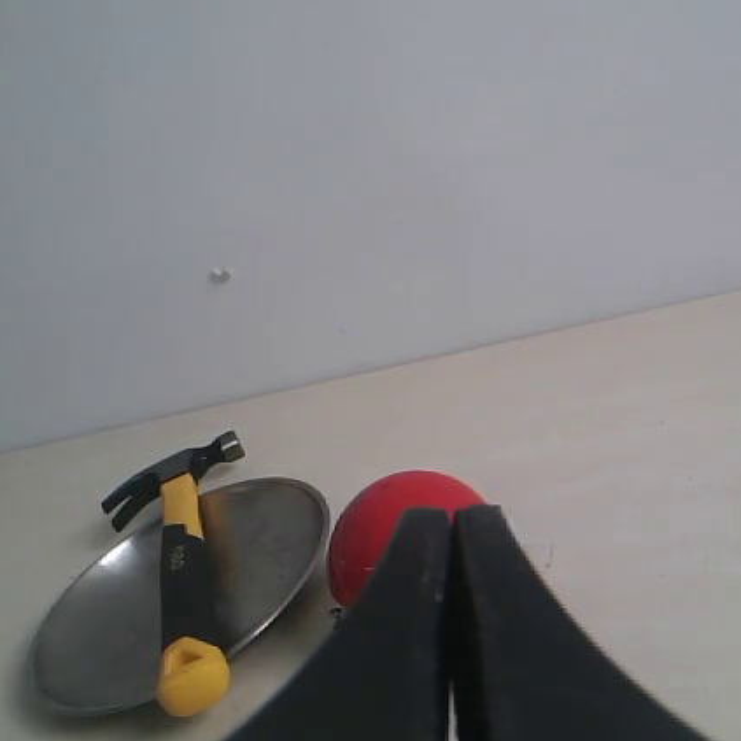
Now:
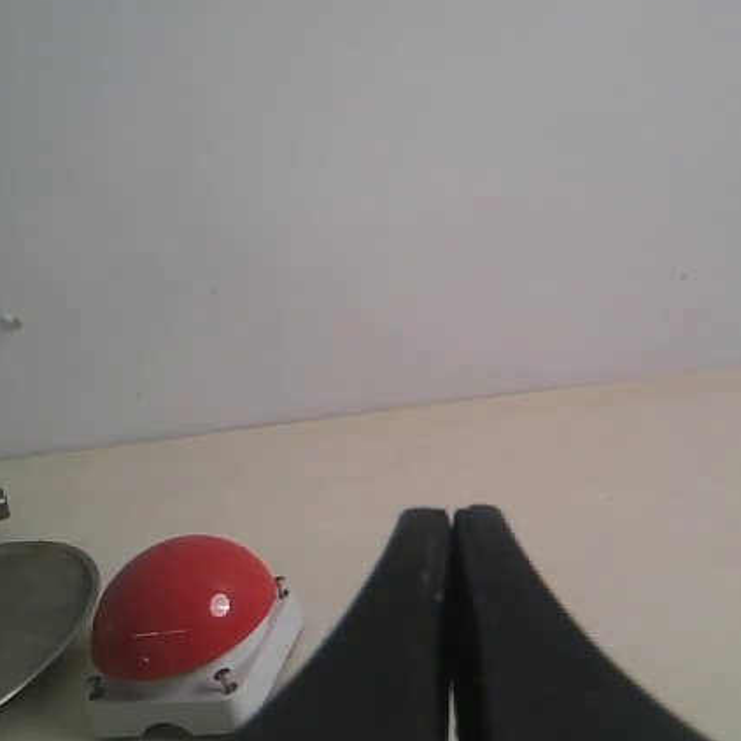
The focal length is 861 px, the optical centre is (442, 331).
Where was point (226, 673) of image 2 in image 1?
hidden
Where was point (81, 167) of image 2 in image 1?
[259, 118]
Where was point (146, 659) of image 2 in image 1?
hidden
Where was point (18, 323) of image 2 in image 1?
[226, 276]
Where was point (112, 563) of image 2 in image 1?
[341, 496]
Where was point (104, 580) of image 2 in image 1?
[334, 513]
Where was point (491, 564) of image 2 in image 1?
on the gripper
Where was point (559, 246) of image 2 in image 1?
out of view
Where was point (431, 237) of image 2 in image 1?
[613, 136]
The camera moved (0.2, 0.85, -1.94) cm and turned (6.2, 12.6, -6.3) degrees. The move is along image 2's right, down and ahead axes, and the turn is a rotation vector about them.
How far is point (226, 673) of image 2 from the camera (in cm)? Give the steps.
Same point in image 1: hidden, so can't triangulate
Estimated depth ≈ 40.6 cm
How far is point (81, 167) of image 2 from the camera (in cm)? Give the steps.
Same point in image 1: (259, 118)
Lens distortion: small
With the camera's turn undone = (259, 118) rotated by (-6.2, -12.6, 6.3) degrees = (76, 173)
Shift in y = 173 − 167 = 6 px, too small to triangulate
Estimated depth ≈ 65.9 cm
